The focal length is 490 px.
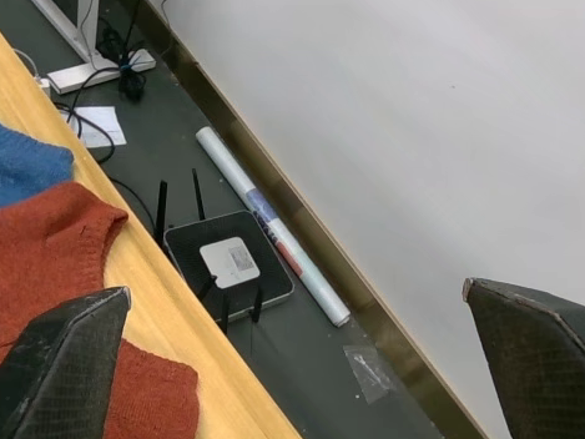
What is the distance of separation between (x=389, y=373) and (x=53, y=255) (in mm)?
937

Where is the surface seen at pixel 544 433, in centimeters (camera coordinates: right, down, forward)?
(4.0, 3.4, 7.7)

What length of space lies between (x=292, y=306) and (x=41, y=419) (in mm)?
1028

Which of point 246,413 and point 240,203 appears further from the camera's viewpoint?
point 240,203

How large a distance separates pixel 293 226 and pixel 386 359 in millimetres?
370

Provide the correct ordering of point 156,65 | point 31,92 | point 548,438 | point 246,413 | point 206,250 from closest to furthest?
point 548,438 < point 246,413 < point 31,92 < point 206,250 < point 156,65

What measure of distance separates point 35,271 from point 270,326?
803mm

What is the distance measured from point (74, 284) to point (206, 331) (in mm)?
75

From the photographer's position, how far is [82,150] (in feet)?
1.055

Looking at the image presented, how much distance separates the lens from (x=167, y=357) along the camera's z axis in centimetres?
24.1

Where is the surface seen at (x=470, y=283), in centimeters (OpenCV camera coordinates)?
(3.8, 1.4, 10.7)

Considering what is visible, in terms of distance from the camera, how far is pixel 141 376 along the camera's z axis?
225 millimetres

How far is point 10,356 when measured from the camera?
0.067 metres

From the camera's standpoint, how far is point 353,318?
1113 millimetres

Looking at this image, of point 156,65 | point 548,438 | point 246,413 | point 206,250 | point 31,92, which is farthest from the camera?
point 156,65

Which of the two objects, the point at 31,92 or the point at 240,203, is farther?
the point at 240,203

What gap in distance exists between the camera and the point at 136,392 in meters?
0.219

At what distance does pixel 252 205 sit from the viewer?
1.143 m

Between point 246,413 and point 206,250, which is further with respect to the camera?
point 206,250

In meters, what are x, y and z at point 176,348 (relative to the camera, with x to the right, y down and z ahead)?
(-0.060, 0.067, 0.247)

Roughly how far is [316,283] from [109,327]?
3.306 feet

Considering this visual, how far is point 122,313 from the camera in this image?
3.84 inches

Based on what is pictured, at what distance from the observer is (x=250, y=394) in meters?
0.244
